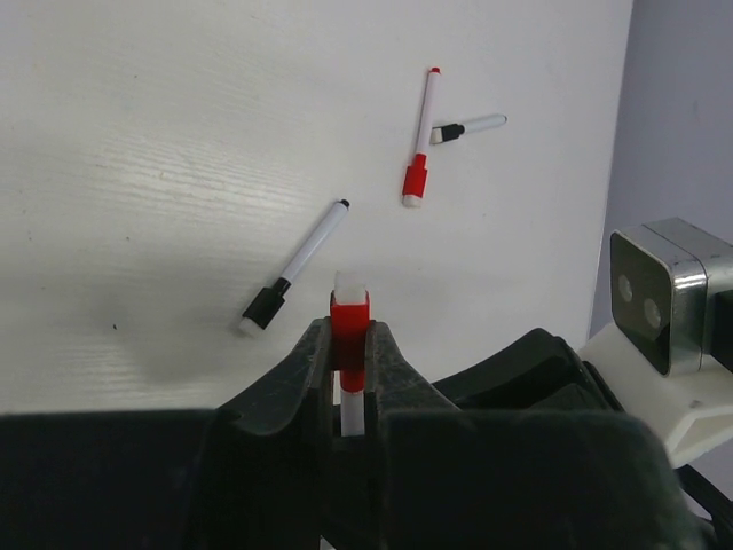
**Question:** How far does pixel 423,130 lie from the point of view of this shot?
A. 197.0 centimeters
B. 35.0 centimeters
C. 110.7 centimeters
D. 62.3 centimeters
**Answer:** B.

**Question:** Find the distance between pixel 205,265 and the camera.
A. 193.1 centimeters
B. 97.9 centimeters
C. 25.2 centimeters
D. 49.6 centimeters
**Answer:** C.

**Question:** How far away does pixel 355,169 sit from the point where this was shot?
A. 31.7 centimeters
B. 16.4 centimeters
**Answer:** A.

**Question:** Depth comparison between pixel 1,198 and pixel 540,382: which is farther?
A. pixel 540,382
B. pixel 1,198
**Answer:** B.

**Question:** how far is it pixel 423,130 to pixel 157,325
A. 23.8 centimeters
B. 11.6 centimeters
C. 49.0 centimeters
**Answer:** A.

